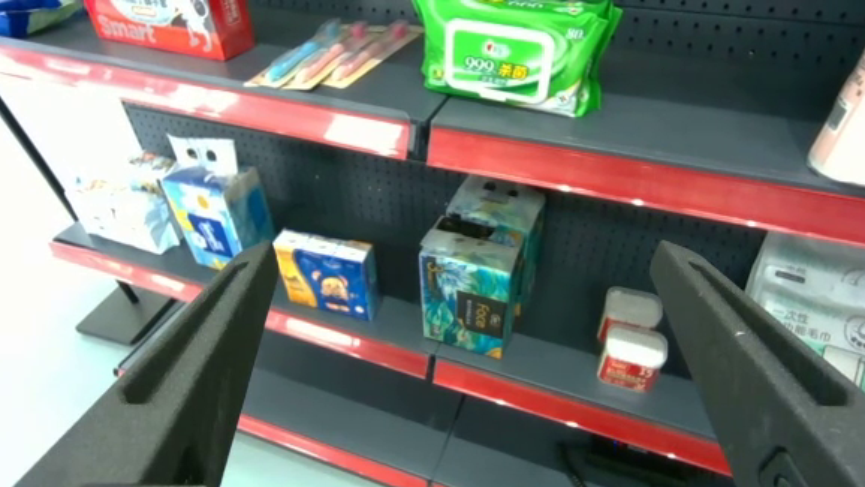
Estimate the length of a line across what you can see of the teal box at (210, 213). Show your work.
Actual span ≈ 14.9 cm
Edge pixels: (182, 226), (262, 192)
Span in pixels = sqrt((262 - 182)^2 + (226 - 192)^2) = 87 px
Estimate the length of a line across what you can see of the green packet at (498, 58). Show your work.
Actual span ≈ 18.2 cm
Edge pixels: (425, 58), (600, 58)
Span in pixels = 600 - 425 = 175 px
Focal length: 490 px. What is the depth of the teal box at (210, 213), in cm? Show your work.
Depth = focal length * actual span / span in pixels = 490 * 14.9 / 87 = 83.9 cm
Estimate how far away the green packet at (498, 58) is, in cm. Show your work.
Depth = focal length * actual span / span in pixels = 490 * 18.2 / 175 = 51.0 cm
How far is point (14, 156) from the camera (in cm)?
195.4
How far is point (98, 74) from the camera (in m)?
0.629
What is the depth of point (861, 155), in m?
0.403
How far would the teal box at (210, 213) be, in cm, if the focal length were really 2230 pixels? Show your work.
Depth = focal length * actual span / span in pixels = 2230 * 14.9 / 87 = 381.9 cm
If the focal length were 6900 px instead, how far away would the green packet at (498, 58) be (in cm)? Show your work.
Depth = focal length * actual span / span in pixels = 6900 * 18.2 / 175 = 717.6 cm
